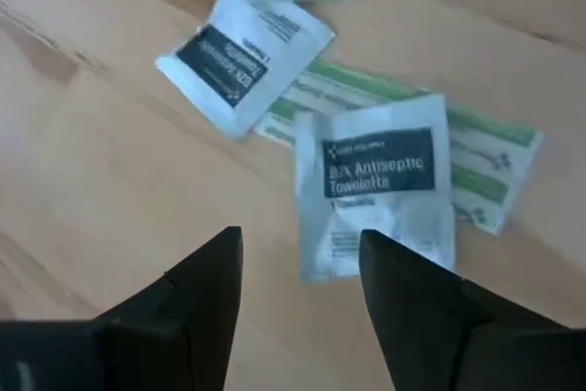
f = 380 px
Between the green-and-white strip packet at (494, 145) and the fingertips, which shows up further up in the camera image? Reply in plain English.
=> The green-and-white strip packet at (494, 145) is further up in the camera image.
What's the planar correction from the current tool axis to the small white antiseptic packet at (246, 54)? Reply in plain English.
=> The alignment correction needed for the small white antiseptic packet at (246, 54) in gripper coordinates is 2.1 cm left and 5.3 cm up.
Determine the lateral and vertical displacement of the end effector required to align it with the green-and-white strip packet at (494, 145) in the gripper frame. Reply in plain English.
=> The alignment correction needed for the green-and-white strip packet at (494, 145) in gripper coordinates is 6.0 cm right and 2.6 cm up.
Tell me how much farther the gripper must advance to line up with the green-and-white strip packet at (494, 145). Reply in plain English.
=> Estimated 2.1 cm.
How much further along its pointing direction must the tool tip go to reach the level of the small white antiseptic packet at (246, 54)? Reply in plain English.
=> Around 6.2 cm to go.
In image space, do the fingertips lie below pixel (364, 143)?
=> Yes.
